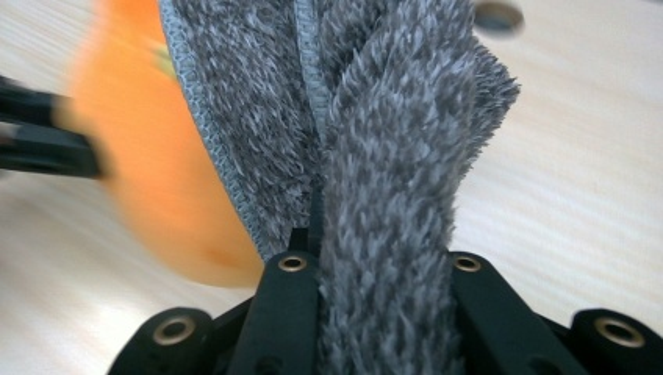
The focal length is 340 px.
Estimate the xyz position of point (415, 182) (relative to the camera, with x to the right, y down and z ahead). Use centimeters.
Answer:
(1.7, -0.1, 7.0)

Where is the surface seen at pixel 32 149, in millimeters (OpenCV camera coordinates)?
(-129, -16, 146)

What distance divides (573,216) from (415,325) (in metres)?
0.208

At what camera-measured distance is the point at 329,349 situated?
0.061 m

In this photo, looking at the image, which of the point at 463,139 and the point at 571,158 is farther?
the point at 571,158

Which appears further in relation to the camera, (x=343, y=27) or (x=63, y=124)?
(x=63, y=124)

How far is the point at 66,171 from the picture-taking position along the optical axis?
0.510 feet

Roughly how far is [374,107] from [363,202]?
0.075 feet

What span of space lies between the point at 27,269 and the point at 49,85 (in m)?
0.159

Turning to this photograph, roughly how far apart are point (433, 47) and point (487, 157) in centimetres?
18.1

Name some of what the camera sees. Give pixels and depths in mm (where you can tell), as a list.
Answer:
- cloth [368,125]: 76 mm
- toy [157,157]

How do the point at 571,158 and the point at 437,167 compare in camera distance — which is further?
the point at 571,158

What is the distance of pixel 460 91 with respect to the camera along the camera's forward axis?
0.074m

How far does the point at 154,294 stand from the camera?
20.4 centimetres

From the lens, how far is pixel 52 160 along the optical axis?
0.495ft

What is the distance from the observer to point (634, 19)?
28.9cm

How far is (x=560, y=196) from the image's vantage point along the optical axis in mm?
222

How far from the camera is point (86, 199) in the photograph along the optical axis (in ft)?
0.765
